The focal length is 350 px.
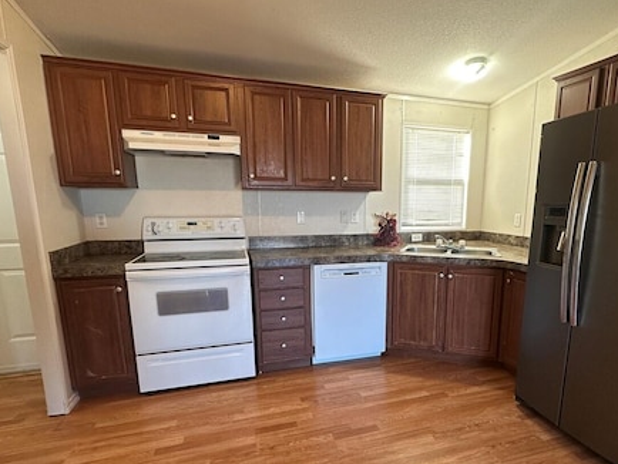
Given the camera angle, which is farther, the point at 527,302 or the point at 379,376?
the point at 379,376

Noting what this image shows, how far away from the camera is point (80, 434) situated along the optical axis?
2201 millimetres

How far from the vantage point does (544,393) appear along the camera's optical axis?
6.04ft

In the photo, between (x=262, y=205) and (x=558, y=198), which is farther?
(x=262, y=205)

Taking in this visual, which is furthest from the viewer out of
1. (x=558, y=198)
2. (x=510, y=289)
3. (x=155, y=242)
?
(x=155, y=242)

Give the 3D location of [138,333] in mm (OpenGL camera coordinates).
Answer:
(-1132, -722, -2582)

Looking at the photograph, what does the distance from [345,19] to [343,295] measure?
1909 millimetres

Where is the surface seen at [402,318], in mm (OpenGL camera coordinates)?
(824, -758, -2911)

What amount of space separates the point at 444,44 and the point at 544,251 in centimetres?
163

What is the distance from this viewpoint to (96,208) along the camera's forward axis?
3127mm

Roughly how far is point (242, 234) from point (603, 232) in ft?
8.33

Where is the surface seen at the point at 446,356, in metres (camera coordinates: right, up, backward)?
(1.20, -1.09, -2.82)

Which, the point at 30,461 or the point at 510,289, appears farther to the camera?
the point at 510,289

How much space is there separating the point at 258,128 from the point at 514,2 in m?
1.88

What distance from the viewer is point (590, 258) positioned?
1569 mm

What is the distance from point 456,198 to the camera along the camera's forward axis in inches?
142

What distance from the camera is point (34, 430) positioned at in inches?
89.9

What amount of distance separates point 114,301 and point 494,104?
12.2 ft

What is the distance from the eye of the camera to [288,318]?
282cm

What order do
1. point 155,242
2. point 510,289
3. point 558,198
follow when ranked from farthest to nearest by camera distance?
point 155,242 → point 510,289 → point 558,198

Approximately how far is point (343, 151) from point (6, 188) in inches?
98.9

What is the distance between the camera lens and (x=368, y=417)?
211 centimetres

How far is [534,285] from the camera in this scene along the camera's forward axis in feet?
6.40
